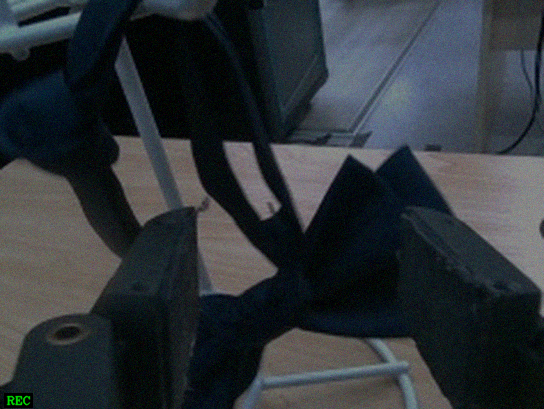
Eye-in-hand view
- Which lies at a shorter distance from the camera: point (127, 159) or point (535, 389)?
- Point (535, 389)
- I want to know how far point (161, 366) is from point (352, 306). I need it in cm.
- Roughly 7.0 cm
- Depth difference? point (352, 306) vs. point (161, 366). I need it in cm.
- Roughly 5.9 cm
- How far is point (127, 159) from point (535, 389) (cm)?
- Roughly 47.3 cm
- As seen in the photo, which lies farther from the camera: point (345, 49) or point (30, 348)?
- Point (345, 49)
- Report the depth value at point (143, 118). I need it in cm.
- Roughly 15.4 cm
